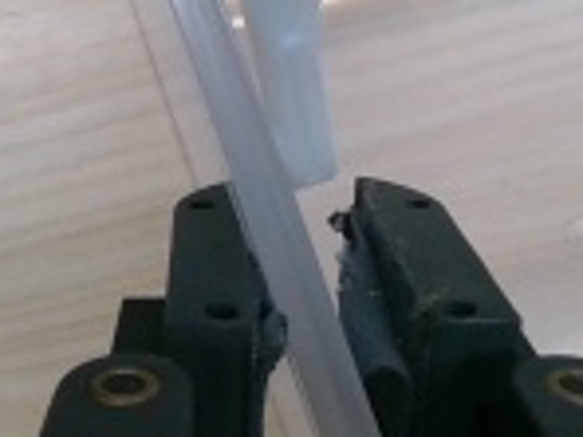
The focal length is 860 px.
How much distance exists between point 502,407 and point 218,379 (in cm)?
2.6

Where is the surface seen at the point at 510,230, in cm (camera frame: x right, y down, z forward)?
(4.6, 0.2, 18.4)

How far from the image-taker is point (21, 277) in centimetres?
17.1

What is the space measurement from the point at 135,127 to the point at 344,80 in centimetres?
4.6

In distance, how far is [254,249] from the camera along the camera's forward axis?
0.304 feet

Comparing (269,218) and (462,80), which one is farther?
(462,80)

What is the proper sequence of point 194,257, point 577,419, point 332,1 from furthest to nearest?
point 332,1, point 194,257, point 577,419

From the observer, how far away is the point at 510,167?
18.7 centimetres

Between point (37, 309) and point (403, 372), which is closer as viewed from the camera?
point (403, 372)

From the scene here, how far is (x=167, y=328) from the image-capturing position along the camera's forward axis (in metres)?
0.079

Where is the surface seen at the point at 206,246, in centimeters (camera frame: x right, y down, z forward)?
(-1.0, 0.3, 9.5)

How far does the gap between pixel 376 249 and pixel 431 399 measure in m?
0.024

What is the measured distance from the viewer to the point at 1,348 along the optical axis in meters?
0.168

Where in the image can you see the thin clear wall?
[198, 37]

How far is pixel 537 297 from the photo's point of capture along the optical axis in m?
0.182

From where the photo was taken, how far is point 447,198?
0.184 metres

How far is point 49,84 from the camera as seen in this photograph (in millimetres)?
179

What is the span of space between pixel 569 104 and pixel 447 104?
0.089 ft
